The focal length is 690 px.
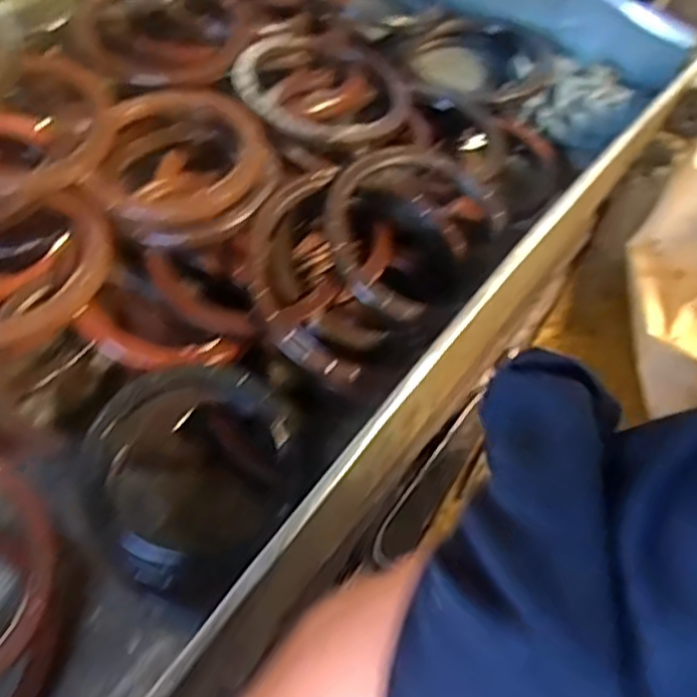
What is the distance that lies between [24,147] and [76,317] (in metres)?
0.180

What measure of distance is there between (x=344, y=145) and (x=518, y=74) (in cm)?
24.6

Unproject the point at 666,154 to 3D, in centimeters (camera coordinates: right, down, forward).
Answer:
(40.7, -24.9, 88.9)

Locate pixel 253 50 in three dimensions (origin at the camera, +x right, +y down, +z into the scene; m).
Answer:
(-0.091, -0.285, 0.663)

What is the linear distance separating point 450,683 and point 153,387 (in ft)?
1.149

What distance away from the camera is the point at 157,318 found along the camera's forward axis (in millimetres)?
548

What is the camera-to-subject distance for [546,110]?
2.290 ft

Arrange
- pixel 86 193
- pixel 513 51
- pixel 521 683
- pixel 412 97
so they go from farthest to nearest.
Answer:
1. pixel 513 51
2. pixel 412 97
3. pixel 86 193
4. pixel 521 683

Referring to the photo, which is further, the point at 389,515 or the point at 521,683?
the point at 389,515

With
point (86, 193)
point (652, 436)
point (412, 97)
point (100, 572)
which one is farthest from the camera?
point (412, 97)

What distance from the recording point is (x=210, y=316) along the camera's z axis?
0.510m

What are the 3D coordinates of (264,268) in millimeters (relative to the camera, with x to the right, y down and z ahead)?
(-62, -59, 516)

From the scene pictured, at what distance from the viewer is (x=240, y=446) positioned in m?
0.502

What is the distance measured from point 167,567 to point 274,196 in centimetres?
27.8

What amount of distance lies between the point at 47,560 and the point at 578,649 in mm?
399

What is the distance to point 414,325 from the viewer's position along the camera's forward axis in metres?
0.514

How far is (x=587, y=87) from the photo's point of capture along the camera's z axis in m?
0.682

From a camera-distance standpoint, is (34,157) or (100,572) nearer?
(100,572)

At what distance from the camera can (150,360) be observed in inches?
19.60

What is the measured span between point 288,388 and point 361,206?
0.165m

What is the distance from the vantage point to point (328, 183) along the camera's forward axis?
21.96 inches

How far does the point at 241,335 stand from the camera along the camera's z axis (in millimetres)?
503

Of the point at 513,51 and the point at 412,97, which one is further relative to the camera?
the point at 513,51
